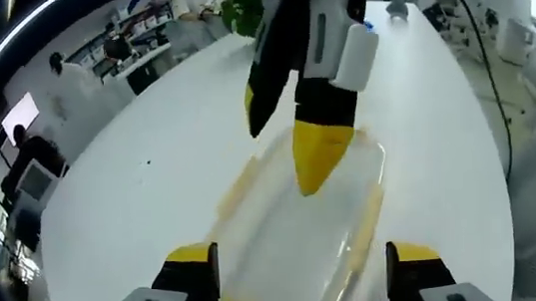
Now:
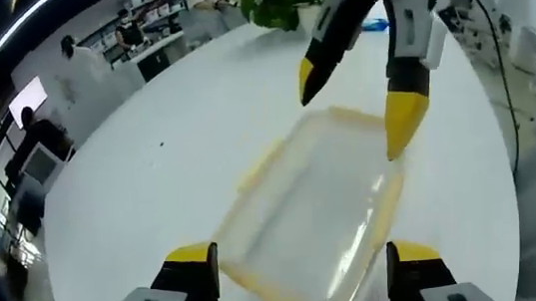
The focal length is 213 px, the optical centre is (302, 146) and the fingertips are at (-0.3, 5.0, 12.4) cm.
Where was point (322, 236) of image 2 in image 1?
[305, 253]
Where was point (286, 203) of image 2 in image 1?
[268, 222]
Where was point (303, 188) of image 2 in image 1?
[284, 205]
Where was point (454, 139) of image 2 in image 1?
[439, 138]
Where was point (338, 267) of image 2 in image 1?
[323, 284]
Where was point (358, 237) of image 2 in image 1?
[341, 251]
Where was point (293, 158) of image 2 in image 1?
[272, 177]
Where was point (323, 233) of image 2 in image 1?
[306, 249]
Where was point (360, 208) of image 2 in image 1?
[342, 220]
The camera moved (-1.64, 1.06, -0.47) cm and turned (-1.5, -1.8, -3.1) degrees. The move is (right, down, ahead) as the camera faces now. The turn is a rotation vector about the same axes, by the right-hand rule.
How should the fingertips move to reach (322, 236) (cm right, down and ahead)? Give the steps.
Match in image 1: (305, 253)
Lens distortion: too large to triangulate
Depth by eye ≈ 19.6 cm
Right of the camera ≈ 2.1 cm
Down from the camera ≈ 9.0 cm
From the fingertips = (right, down, depth) - fingertips = (2.1, 9.0, 19.6) - (-0.3, 5.0, 12.4) = (2.4, 4.0, 7.2) cm
Between the fingers? no
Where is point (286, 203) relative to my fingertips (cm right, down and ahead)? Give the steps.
Match in image 1: (268, 222)
Lens distortion: too large to triangulate
Depth by eye ≈ 23.0 cm
Right of the camera ≈ -1.7 cm
Down from the camera ≈ 6.4 cm
From the fingertips = (right, down, depth) - fingertips = (-1.7, 6.4, 23.0) - (-0.3, 5.0, 12.4) = (-1.4, 1.4, 10.6) cm
Between the fingers? no
